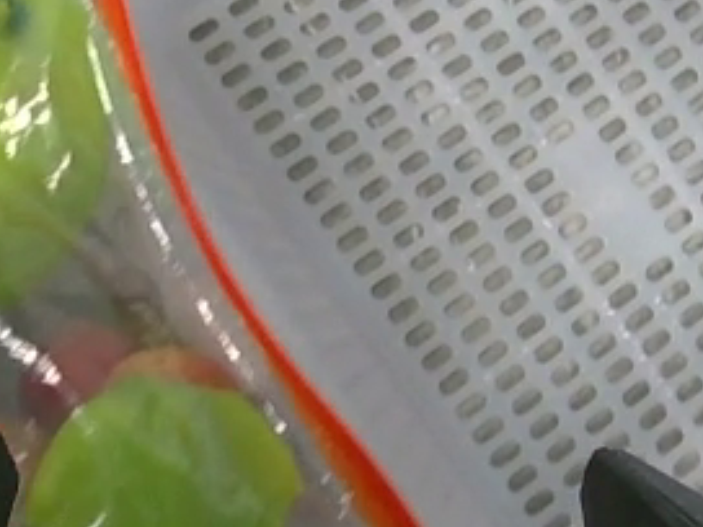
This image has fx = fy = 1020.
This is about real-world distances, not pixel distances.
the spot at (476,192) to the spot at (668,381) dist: 90 mm
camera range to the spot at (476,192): 347 mm
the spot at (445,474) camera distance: 326 mm
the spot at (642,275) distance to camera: 343 mm
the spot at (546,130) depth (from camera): 350 mm
